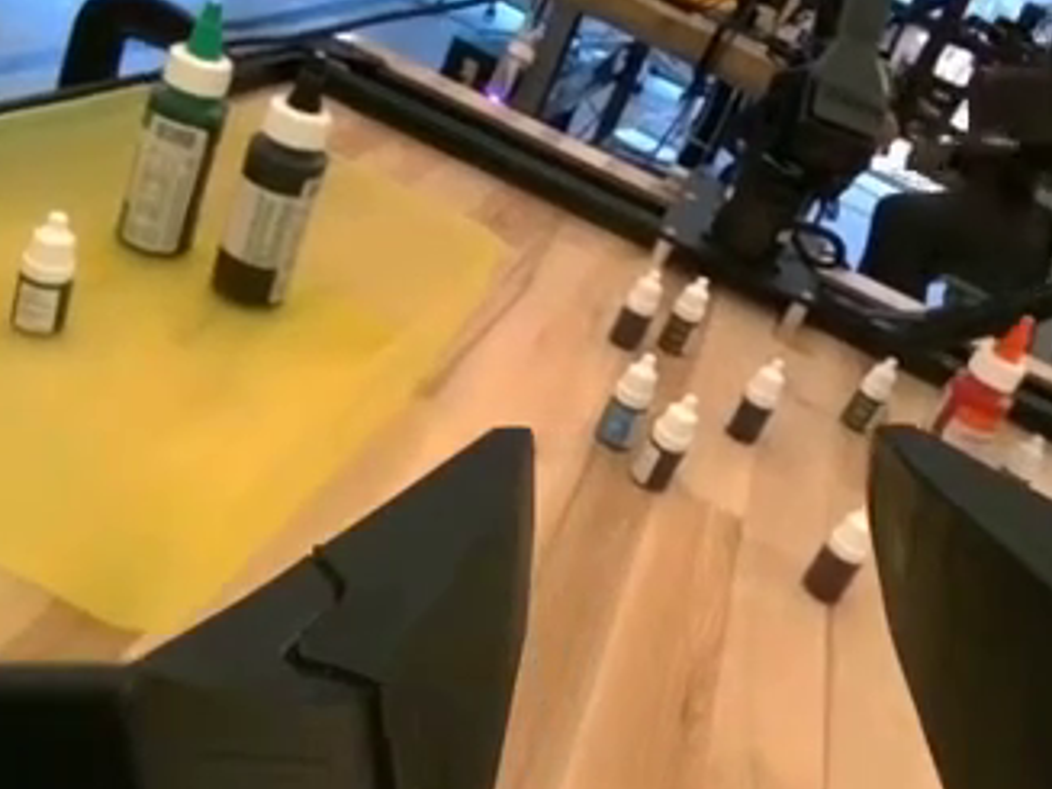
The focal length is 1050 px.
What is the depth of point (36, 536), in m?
0.298
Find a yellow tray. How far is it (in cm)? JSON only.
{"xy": [139, 413], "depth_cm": 38.8}
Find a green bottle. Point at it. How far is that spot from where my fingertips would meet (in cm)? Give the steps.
Where the fingertips would meet: pixel (711, 479), depth ≈ 11.0 cm
Green bottle: pixel (191, 98), depth ≈ 45.7 cm
Ahead = object depth − fingertip depth = 45.7 − 11.0 = 34.7 cm
Right of the fingertips ≈ -19.6 cm
Down from the fingertips ≈ -10.6 cm
Straight-line distance = √(ahead² + right² + down²) = √(34.7² + (-19.6)² + (-10.6)²) = 41.2 cm
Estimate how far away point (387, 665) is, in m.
0.062
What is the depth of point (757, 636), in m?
0.423
